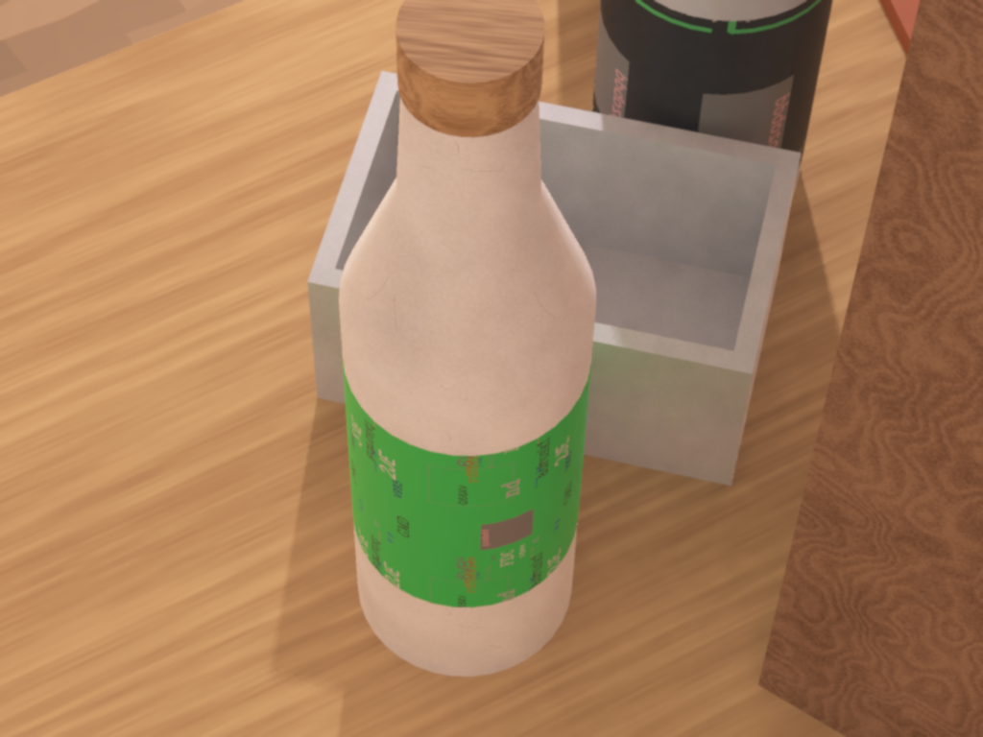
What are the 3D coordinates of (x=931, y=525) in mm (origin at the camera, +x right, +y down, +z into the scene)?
(101, 36, 554)

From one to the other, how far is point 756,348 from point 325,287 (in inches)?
4.67

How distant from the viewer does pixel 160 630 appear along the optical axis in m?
0.67

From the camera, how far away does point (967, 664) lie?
590mm

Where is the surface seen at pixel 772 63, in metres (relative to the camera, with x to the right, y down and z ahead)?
(0.079, -0.085, 0.678)

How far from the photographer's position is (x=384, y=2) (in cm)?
79.9

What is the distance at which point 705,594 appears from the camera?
677mm

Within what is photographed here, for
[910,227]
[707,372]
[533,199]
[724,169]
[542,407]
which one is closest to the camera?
[910,227]

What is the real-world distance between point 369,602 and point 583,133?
149 millimetres

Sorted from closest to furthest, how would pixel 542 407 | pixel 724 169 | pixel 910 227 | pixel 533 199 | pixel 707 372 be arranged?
pixel 910 227
pixel 533 199
pixel 542 407
pixel 707 372
pixel 724 169

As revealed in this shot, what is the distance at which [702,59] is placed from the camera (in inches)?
26.47

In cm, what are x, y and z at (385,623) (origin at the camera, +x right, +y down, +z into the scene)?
(-2.9, 6.9, 65.5)

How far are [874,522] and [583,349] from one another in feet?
0.26

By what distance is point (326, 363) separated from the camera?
0.69 meters

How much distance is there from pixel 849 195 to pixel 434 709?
21.8 centimetres

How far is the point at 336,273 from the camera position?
66.5cm

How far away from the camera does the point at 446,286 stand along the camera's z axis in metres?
0.53

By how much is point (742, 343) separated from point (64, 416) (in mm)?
201

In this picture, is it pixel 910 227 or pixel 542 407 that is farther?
pixel 542 407

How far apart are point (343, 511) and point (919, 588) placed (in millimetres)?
184

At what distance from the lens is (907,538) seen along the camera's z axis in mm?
565

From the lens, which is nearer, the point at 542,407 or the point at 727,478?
the point at 542,407

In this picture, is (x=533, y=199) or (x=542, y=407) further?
(x=542, y=407)
